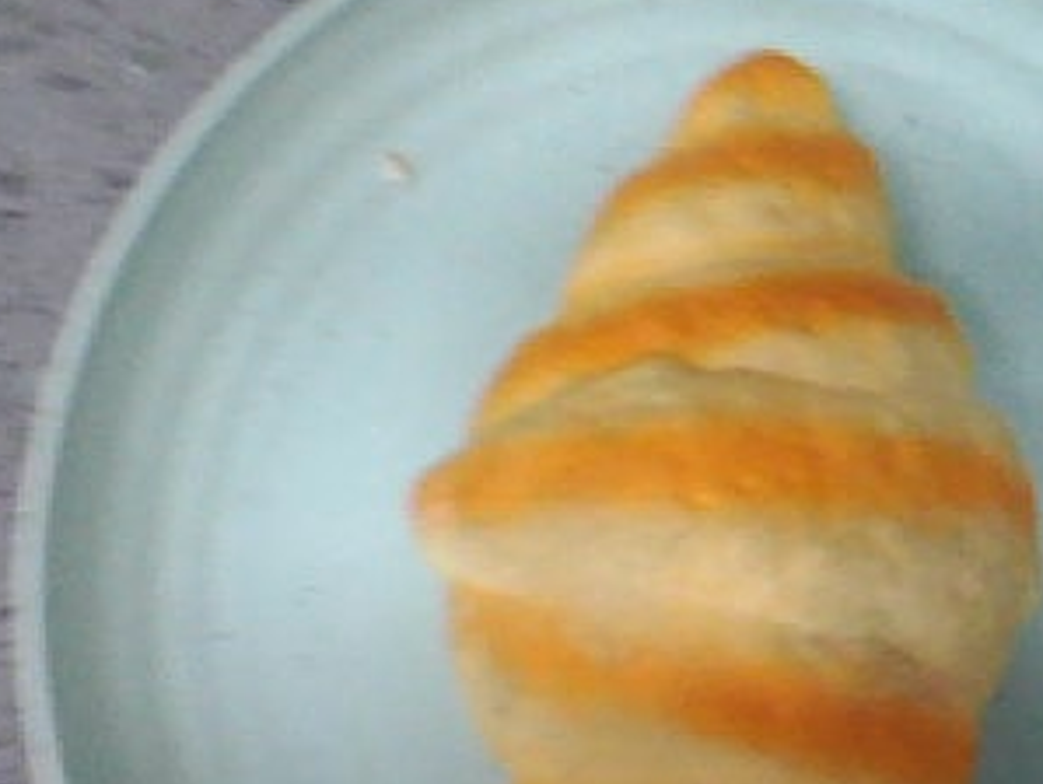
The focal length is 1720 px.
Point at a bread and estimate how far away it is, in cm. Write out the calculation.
Pixel: (729, 523)
Edges: (480, 727), (1035, 533)
Apparent span = sqrt((1035 - 480)**2 + (727 - 533)**2) = 588 px
True span ~ 7.7 cm
Depth = focal length * true span / apparent span = 1720 * 7.7 / 588 = 22.5 cm
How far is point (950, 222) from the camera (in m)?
0.262
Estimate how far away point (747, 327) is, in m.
0.219
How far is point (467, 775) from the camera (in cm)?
25.1
